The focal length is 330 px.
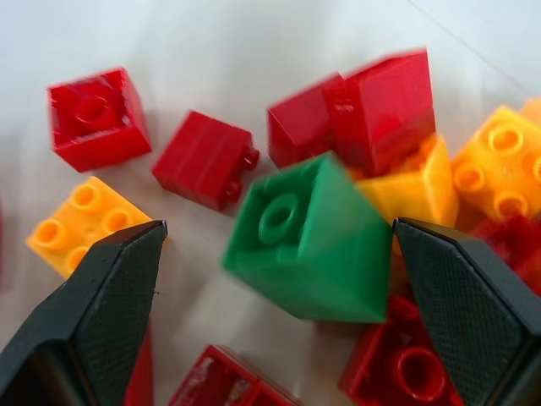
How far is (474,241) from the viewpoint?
2.85 inches

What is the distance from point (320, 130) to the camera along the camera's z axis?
4.70 inches

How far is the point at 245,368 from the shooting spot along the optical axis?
9.7 centimetres

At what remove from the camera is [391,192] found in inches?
4.15

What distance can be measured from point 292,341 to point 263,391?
2.7 centimetres

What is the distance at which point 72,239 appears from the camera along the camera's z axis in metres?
0.109

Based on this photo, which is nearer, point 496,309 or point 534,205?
point 496,309

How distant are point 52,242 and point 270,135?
0.085 m

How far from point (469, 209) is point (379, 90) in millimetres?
54

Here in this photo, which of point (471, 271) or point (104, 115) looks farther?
point (104, 115)

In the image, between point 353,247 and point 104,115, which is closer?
point 353,247

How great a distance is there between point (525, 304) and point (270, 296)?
60mm

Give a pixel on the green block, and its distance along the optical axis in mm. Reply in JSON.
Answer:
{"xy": [308, 237], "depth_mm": 78}

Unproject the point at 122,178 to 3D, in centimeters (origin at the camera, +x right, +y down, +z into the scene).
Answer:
(-6.2, -1.1, 14.3)

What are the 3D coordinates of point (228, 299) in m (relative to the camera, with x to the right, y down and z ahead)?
(-0.014, 0.035, 0.121)

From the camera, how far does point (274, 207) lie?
0.093 m

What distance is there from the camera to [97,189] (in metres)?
0.113

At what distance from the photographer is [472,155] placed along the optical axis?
11.6 cm
